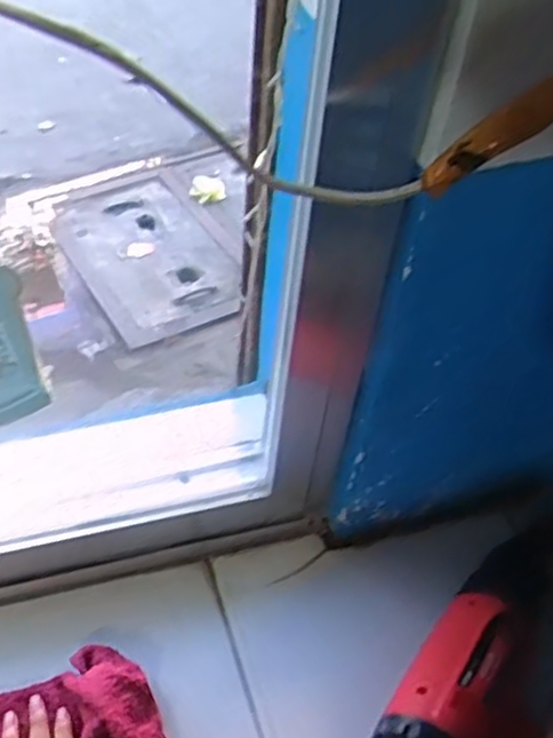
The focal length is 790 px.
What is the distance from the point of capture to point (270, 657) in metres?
0.650

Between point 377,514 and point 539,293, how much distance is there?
0.758 feet

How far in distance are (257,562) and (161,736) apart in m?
0.186

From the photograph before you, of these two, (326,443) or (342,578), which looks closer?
(326,443)

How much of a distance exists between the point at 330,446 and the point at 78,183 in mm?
2362

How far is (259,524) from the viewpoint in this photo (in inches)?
27.99

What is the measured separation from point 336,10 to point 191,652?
491 millimetres

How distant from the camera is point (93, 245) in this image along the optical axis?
2391 millimetres

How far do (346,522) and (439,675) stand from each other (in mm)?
173

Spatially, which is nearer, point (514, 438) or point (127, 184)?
point (514, 438)

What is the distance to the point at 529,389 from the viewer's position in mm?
674

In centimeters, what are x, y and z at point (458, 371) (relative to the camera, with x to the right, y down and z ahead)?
(15.5, 0.3, 70.5)

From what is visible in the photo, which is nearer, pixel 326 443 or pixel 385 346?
pixel 385 346

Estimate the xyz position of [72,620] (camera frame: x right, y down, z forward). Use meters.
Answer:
(-0.181, 0.224, 0.673)

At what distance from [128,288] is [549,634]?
1.766m

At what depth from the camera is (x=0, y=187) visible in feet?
8.596

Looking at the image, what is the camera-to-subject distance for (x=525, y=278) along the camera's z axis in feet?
2.019

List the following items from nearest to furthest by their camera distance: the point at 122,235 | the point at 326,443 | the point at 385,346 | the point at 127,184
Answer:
the point at 385,346 → the point at 326,443 → the point at 122,235 → the point at 127,184

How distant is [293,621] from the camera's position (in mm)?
684

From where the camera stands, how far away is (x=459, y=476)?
728 millimetres

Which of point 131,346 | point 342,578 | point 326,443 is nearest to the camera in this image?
point 326,443

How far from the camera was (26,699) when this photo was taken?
0.598 meters

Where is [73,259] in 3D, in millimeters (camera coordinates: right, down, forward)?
(-610, -329, 2331)
